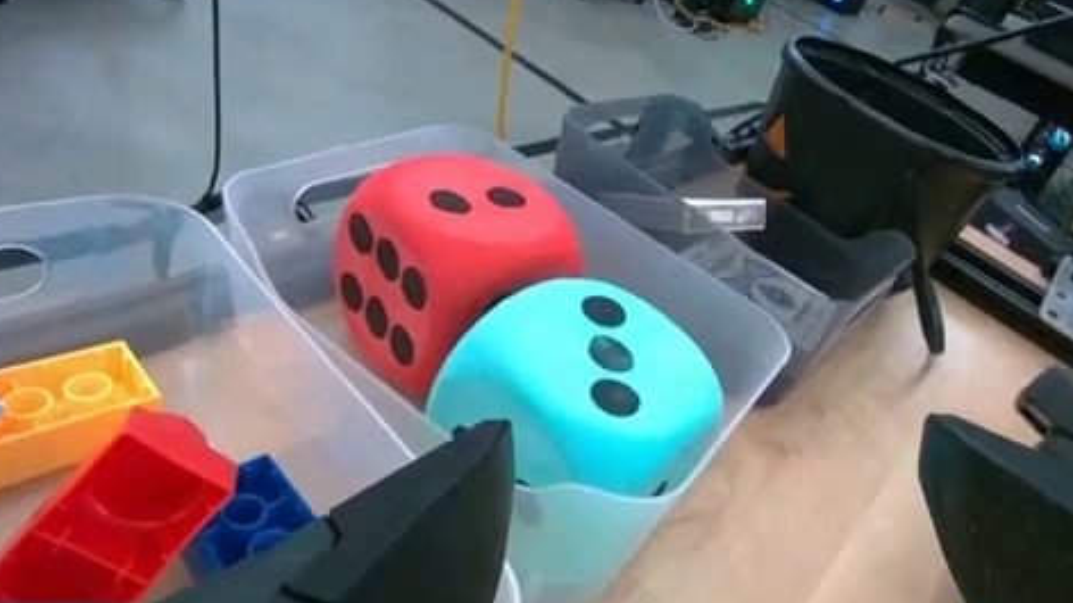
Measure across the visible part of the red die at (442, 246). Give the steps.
Real size ≈ 10.4 cm
Opposite edges: (343, 325), (532, 176)
Size in the image = √((532 − 343)² + (325 − 176)²) = 241 px
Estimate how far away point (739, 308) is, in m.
0.313
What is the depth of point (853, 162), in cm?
44.9
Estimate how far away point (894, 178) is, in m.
0.440
